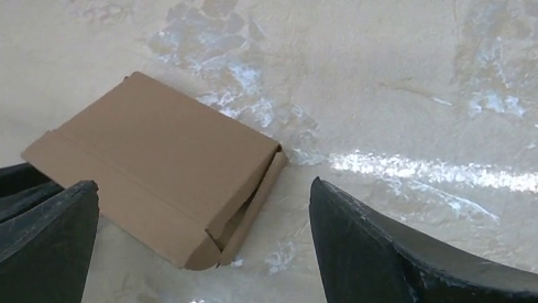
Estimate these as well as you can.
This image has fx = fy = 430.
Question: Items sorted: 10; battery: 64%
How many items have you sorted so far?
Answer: 10 items

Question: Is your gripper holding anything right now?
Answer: No, your gripper's jaws are open and aren't gripping anything.

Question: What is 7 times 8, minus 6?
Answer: 50

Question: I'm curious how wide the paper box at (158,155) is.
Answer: 0.140 metres

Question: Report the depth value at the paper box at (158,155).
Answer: 0.268 metres

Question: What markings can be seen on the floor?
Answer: The floor has rough, whitish scuffs and patches, including a bright white streak on the right.

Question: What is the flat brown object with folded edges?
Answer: It is a cardboard box.

